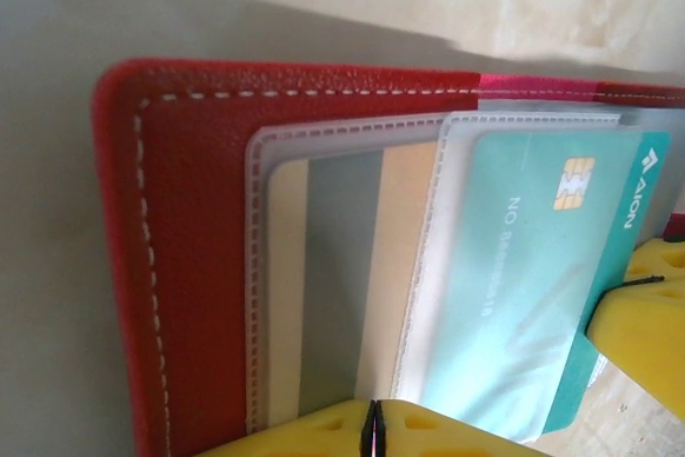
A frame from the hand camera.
Taken left-right from the claw, the red card holder at (177, 123) is located 2.3 cm left.
Taken left-right from the claw, the teal credit card at (556, 200) is located 3.7 cm right.
Seen from the camera, the teal credit card at (556, 200) lies at a depth of 9.3 cm.
In the tool frame, the up-or-down offset from the tool line to the red card holder at (177, 123) is 6.2 cm up.
